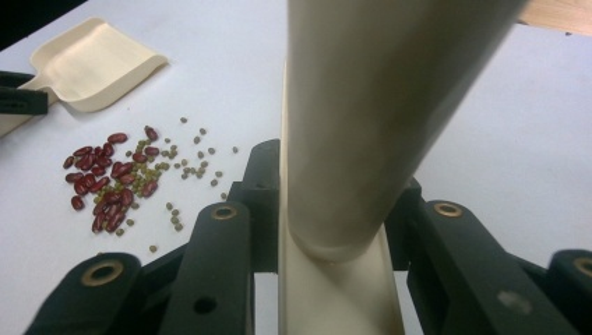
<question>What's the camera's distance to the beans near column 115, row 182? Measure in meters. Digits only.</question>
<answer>0.24</answer>
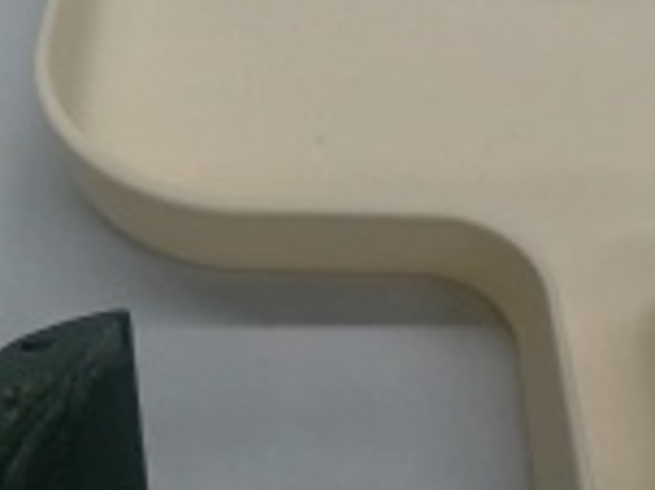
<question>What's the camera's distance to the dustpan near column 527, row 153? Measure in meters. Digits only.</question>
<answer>0.17</answer>
